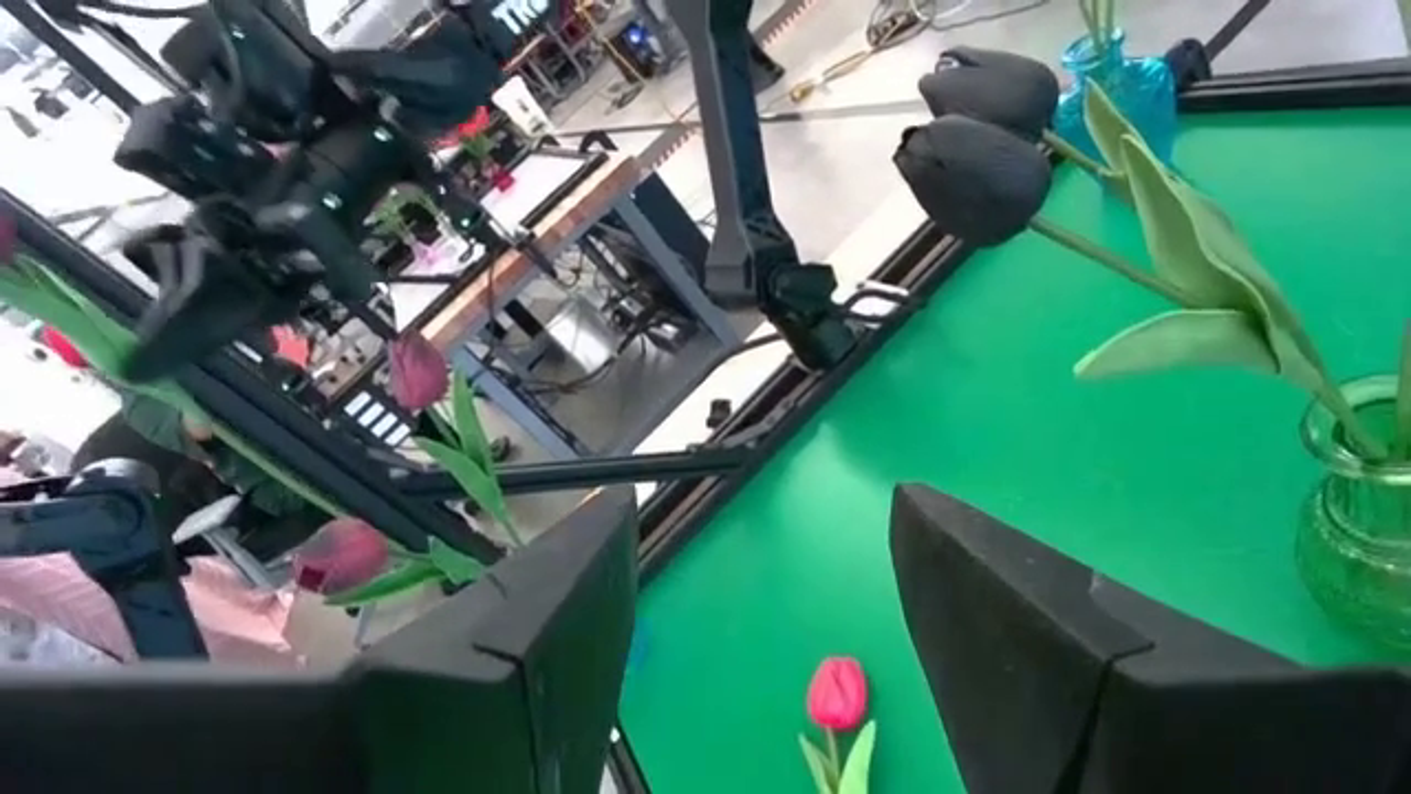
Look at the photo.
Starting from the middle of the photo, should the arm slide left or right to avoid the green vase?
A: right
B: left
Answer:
B
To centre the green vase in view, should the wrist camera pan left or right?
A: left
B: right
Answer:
B
